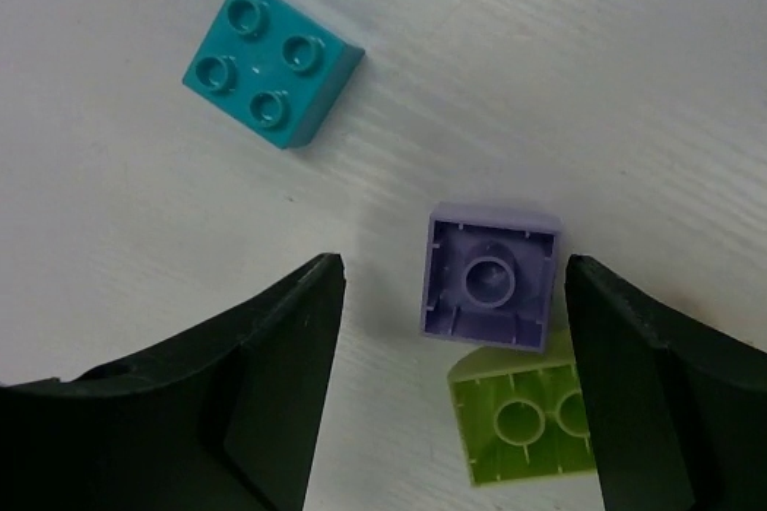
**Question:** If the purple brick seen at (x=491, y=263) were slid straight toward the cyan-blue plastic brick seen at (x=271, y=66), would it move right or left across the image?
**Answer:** Left.

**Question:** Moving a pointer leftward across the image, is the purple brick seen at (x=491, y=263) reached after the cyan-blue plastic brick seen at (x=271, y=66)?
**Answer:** No.

